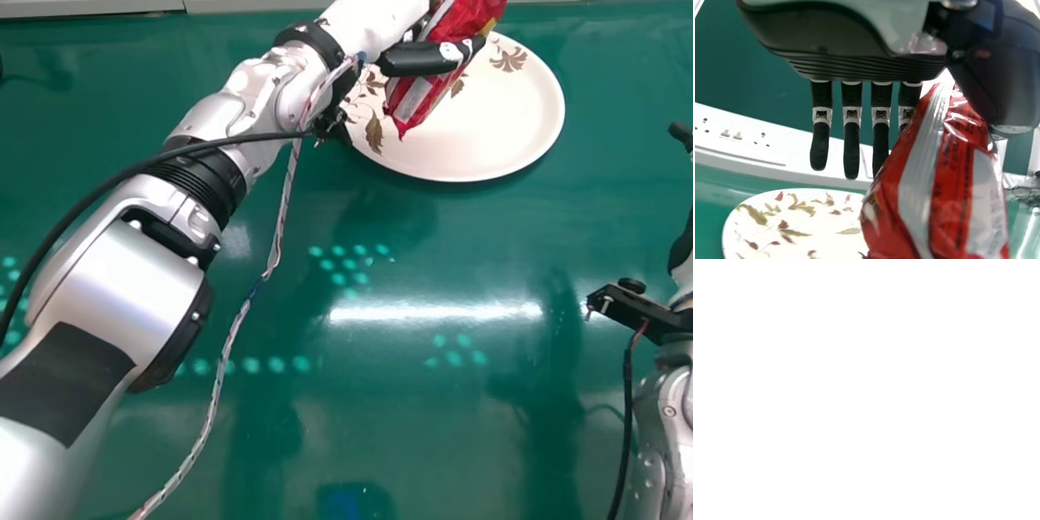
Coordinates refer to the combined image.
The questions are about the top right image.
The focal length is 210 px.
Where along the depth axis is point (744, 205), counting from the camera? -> Its depth is about 18.5 centimetres.
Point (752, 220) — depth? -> Close to 17.6 centimetres.
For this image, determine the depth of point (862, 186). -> Roughly 43.9 centimetres from the viewpoint.
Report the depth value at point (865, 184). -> Somewhere near 43.9 centimetres.
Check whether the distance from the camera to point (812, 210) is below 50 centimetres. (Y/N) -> Y.
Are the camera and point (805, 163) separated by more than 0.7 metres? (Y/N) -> N.
